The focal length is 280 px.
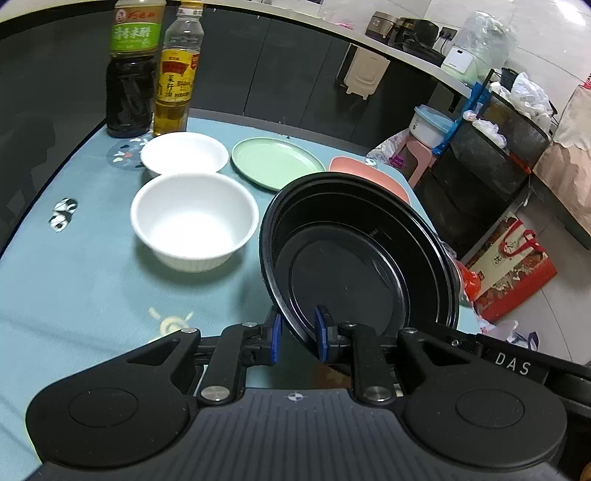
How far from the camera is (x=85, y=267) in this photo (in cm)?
19.7

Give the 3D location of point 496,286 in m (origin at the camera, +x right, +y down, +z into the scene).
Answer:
(0.724, 0.138, 0.801)

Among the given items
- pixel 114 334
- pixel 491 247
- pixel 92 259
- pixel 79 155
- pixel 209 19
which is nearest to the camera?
pixel 114 334

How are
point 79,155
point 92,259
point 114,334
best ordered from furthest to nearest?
point 79,155
point 92,259
point 114,334

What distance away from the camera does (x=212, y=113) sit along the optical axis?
4.522 ft

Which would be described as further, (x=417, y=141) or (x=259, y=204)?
(x=417, y=141)

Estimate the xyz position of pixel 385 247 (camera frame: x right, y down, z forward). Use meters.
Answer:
(0.081, -0.001, 0.238)

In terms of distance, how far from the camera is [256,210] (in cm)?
24.4

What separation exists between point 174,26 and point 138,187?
21.7cm

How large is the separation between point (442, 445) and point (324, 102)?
1606mm

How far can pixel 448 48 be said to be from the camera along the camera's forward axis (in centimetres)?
114.6

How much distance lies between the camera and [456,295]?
0.597 feet

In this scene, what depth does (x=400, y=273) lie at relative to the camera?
22.9 cm

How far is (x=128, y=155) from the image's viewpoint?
0.314 meters

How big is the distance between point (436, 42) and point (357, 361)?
1.907m

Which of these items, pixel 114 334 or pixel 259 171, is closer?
pixel 114 334

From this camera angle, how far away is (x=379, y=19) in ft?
4.102

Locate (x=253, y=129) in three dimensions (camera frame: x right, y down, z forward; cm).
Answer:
(-7.3, -20.8, 45.4)

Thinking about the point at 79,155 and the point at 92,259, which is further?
the point at 79,155

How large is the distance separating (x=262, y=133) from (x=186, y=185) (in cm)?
24.5

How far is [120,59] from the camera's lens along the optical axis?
0.249 m

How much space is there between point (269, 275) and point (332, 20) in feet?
6.589

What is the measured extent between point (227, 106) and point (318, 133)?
55.6 cm
